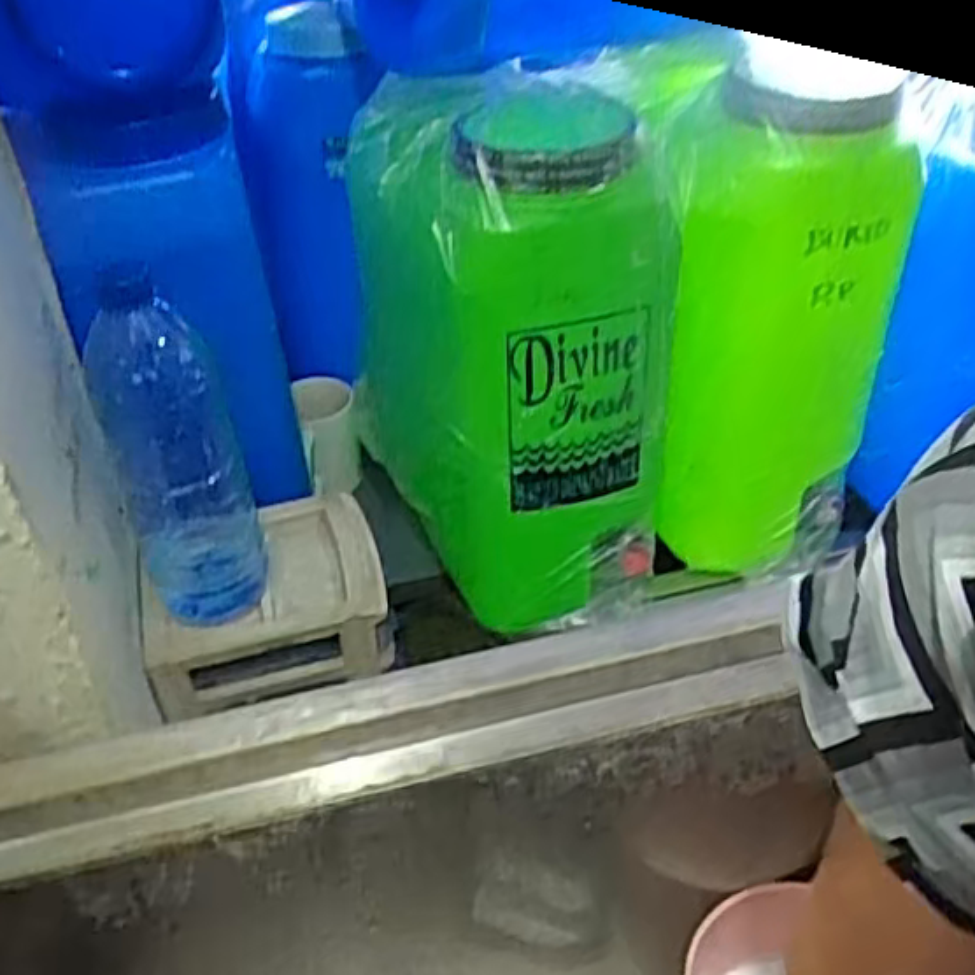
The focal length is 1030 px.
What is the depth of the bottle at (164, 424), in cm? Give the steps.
Opposite edges: (117, 266), (229, 622)
True size ≈ 23.0 cm
Size in the image = sqrt((229 - 117)^2 + (622 - 266)^2) = 373 px
Depth = focal length * true size / size in the image = 1030 * 23.0 / 373 = 63.5 cm
